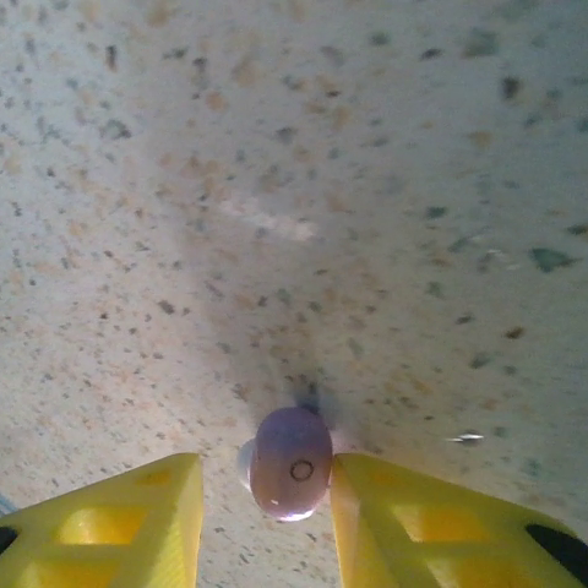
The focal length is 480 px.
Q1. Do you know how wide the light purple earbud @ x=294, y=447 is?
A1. ~1.5 centimetres

